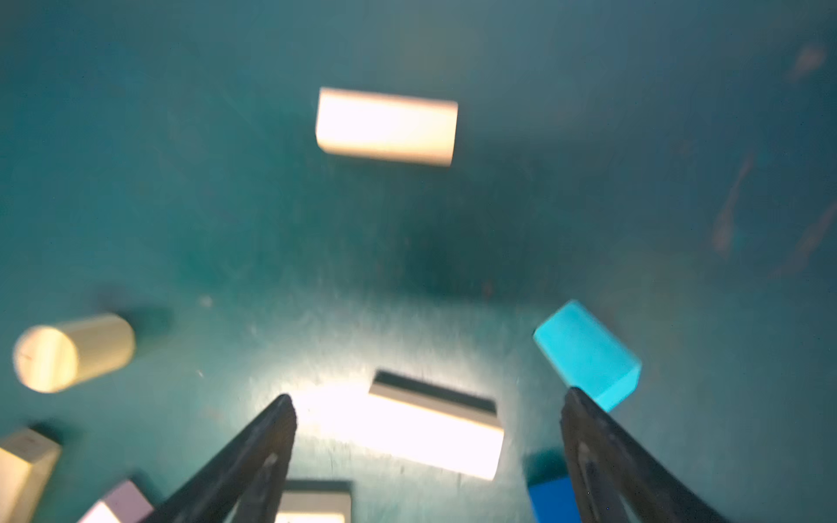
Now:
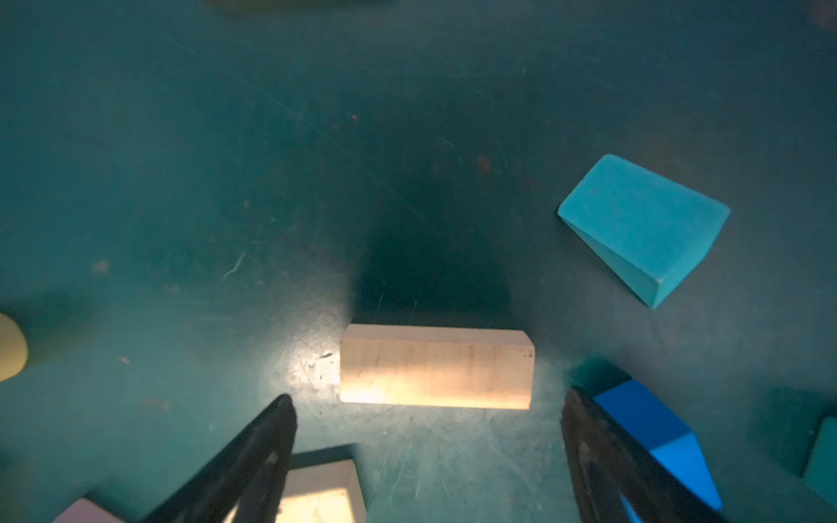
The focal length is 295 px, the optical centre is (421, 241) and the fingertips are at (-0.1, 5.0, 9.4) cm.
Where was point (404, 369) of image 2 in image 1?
[409, 428]
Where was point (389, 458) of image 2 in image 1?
[378, 500]
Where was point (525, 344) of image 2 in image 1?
[498, 426]
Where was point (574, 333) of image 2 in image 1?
[534, 427]
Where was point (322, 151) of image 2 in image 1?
[381, 258]
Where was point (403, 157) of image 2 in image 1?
[434, 273]
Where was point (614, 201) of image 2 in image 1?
[570, 337]
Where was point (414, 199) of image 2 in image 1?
[436, 302]
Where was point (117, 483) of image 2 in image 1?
[160, 474]
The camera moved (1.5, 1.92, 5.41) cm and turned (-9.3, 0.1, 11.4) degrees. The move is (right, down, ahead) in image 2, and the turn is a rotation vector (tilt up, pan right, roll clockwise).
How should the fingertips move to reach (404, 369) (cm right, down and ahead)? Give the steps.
Match in image 1: (409, 428)
Lens distortion: small
Corrected for the turn = (409, 428) rotated by (9.3, -0.1, -11.4) degrees = (439, 366)
Disparity in x = 439 - 404 = 35 px
Pixels from centre = 439 - 421 = 18 px
Depth = (focal length * move right - pixels from centre * move ahead) / disparity = (295 * 1.5 - 18 * 5.41) / 35 = (442.5 - 97.38) / 35 = 345.12 / 35 = 9.9 cm
Right of the camera ≈ -0.6 cm
Down from the camera ≈ 4.0 cm
Offset = (right, down, depth) - fingertips = (-0.6, 4.0, 9.9) - (-0.1, 5.0, 9.4) = (-0.5, -1.0, 0.5) cm
Would closing now pinch that exact spot? maybe
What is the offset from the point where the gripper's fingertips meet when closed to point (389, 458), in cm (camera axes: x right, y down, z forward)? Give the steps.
Match in image 1: (378, 500)
Lens distortion: small, but non-square pixels can throw off triangulation
Depth by eye ≈ 13.4 cm
Right of the camera ≈ -1.5 cm
Down from the camera ≈ 9.3 cm
Offset = (right, down, depth) - fingertips = (-1.5, 9.3, 13.4) - (-0.1, 5.0, 9.4) = (-1.4, 4.3, 4.0) cm
Would closing now pinch that exact spot? no
